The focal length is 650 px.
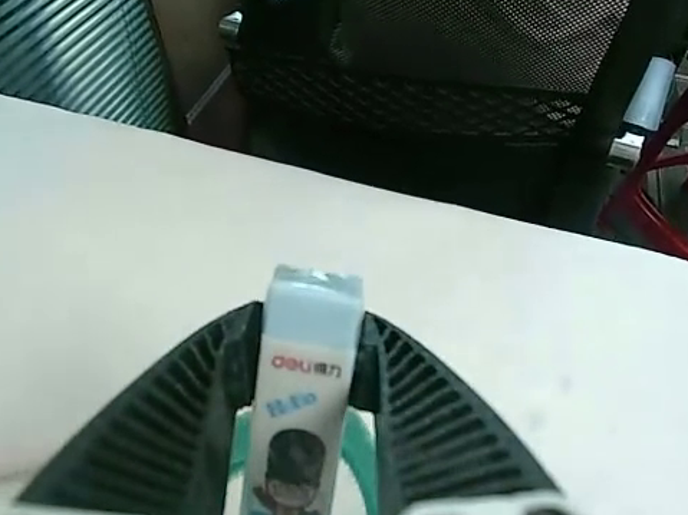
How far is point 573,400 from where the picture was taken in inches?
14.30

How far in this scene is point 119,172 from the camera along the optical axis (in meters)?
0.451

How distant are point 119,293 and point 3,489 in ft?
0.399

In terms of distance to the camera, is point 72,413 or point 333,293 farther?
point 72,413

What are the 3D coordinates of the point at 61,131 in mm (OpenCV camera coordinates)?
(-210, -94, 471)

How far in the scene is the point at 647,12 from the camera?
59.0 centimetres

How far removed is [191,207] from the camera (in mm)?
435

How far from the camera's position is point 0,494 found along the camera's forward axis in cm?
32.0

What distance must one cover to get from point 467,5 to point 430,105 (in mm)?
123

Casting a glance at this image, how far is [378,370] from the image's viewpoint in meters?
0.119

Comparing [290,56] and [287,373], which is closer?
[287,373]

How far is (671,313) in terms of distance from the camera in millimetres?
397

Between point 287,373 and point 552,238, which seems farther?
point 552,238

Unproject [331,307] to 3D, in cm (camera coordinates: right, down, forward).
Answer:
(-0.2, 0.9, 12.4)

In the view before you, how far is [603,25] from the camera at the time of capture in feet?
2.069

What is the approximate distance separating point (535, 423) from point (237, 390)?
0.272 m

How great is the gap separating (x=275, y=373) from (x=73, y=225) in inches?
13.45
